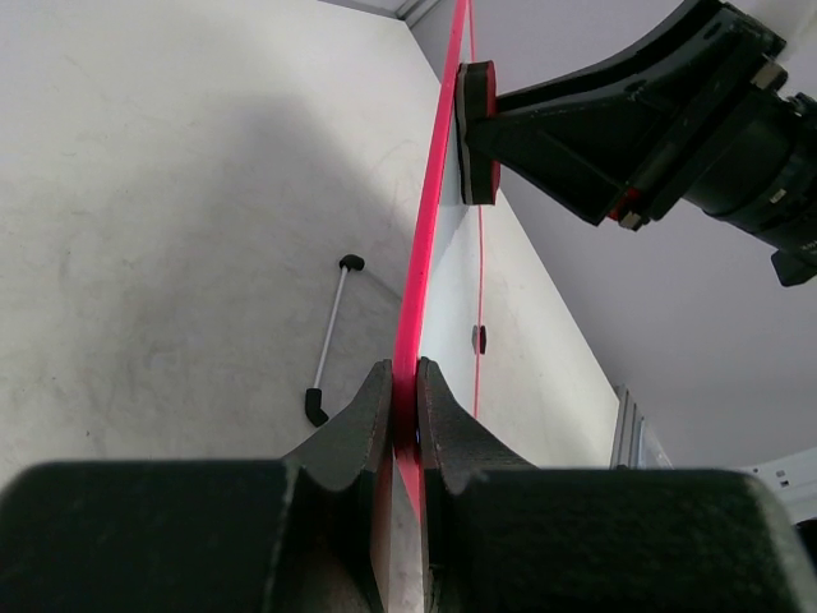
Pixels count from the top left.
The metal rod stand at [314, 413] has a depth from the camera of 0.330 m.
